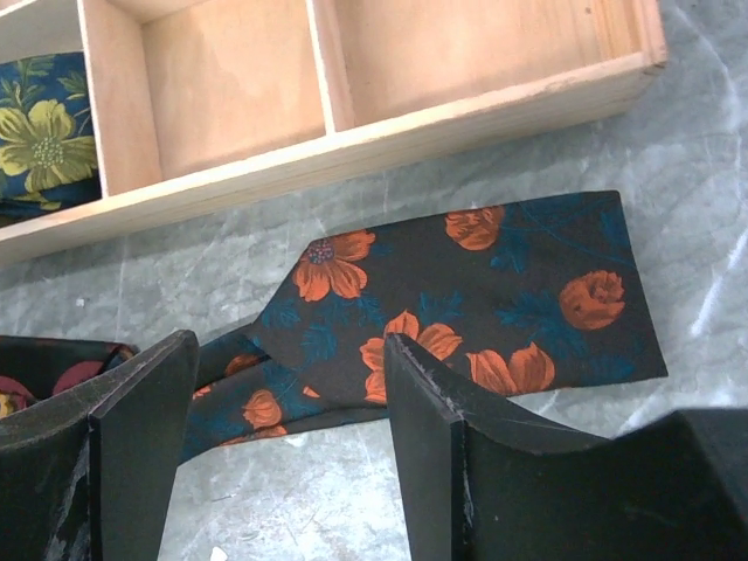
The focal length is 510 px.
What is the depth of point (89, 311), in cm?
29.3
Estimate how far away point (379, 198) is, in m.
0.240
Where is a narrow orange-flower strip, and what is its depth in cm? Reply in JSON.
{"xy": [326, 274], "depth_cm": 23.1}
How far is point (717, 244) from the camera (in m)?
0.197
